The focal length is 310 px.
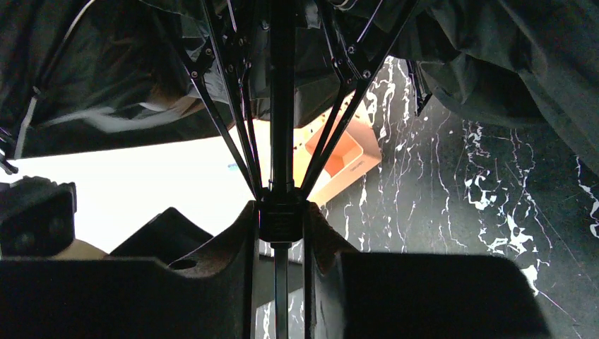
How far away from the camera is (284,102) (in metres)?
0.12

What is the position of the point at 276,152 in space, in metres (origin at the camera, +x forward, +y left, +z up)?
(0.126, 0.010, 0.008)

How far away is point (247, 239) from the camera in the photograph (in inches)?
3.78

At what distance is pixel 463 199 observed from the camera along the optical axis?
1.188 ft

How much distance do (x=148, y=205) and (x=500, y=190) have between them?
0.69 meters

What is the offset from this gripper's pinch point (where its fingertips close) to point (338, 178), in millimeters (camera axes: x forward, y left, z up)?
(369, -73, 8)

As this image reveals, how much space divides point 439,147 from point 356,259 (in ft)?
1.36

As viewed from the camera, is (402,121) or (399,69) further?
(399,69)

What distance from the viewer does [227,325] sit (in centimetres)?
6.3

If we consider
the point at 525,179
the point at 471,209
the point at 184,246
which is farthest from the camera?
the point at 471,209

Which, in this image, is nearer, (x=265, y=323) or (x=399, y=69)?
(x=399, y=69)

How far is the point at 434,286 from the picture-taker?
0.03 m

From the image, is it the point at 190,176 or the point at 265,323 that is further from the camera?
the point at 190,176

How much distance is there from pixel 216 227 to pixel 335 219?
375 mm

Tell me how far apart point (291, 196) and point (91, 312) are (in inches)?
4.14

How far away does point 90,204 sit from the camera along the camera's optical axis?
2.143 ft

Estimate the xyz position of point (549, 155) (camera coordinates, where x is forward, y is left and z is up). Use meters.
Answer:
(0.299, -0.246, 0.017)

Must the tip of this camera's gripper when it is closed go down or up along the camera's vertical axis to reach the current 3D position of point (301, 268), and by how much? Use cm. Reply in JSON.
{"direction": "down", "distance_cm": 5.0}

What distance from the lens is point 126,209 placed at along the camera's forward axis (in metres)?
0.69

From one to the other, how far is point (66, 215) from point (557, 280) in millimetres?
388

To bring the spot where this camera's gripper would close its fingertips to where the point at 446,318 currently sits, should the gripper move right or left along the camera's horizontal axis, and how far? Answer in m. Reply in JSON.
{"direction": "right", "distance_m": 0.022}

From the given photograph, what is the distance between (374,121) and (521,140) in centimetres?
23.7

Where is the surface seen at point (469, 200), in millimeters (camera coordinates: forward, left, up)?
(355, -198, -33)

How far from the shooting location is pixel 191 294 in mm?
46

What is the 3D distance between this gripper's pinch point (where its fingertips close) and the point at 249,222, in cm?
3.9

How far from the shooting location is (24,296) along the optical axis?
31 millimetres

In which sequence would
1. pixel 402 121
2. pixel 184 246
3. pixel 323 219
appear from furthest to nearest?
pixel 402 121 → pixel 184 246 → pixel 323 219
